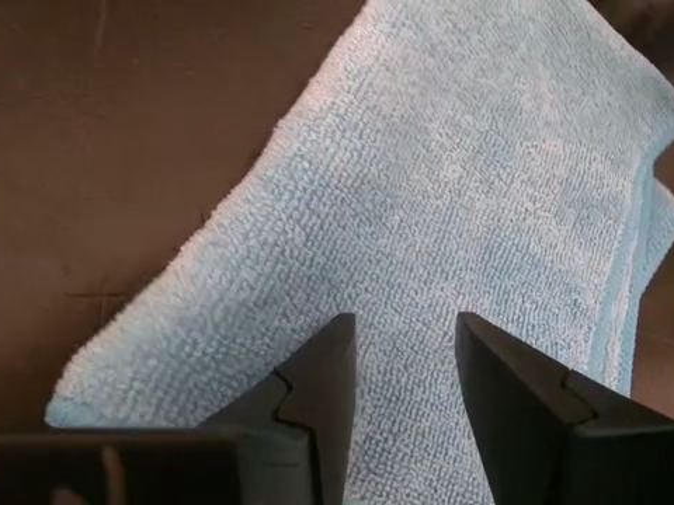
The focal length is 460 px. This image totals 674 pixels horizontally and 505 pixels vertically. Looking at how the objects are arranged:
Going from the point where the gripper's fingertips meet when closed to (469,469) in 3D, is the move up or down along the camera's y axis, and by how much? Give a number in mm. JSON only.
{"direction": "down", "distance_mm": 46}

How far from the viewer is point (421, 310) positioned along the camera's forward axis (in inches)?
5.41

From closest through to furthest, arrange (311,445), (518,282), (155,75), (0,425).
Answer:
(311,445)
(0,425)
(155,75)
(518,282)

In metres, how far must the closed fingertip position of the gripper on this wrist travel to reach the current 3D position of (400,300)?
0.028

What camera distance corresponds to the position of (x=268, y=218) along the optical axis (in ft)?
0.405

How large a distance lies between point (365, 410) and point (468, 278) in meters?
0.053

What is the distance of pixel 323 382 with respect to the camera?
0.231ft

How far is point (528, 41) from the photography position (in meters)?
0.172

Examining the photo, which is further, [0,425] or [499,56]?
[499,56]

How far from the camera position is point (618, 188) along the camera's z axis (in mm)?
181

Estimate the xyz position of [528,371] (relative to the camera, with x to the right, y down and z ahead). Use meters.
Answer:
(0.031, 0.019, 0.071)

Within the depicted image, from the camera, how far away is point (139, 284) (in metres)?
0.113

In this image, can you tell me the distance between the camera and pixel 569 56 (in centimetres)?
17.9

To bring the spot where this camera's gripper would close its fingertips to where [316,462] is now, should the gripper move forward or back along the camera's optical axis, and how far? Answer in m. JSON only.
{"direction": "back", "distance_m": 0.048}

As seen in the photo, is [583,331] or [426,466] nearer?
[426,466]

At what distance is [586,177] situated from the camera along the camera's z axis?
0.174 meters

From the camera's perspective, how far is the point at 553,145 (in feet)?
0.556

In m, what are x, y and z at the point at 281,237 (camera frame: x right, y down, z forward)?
(-0.015, -0.004, 0.124)

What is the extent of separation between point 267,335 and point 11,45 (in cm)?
9.1

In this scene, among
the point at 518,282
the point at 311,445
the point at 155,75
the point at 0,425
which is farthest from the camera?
the point at 518,282

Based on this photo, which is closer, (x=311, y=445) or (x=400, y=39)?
(x=311, y=445)

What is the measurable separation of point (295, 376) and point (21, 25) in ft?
0.350

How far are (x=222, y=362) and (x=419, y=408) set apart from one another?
0.058 metres

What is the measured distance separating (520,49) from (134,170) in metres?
0.144

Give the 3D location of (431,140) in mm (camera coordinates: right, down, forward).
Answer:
(31, -37, 148)

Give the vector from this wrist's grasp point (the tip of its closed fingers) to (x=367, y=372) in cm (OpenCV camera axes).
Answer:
(-0.9, 1.4, 2.0)

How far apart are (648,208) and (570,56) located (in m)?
0.074
